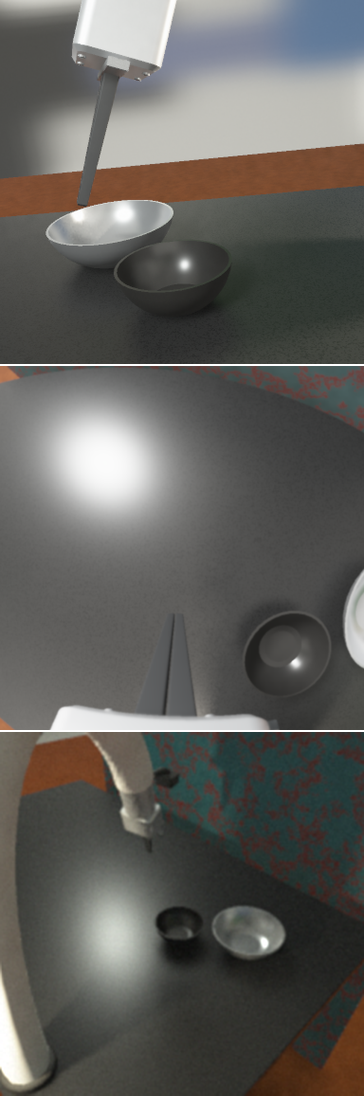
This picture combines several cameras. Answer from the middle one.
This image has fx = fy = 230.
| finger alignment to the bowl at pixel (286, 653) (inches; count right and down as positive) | (6, 5) |
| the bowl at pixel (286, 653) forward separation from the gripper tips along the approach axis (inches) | 4 |
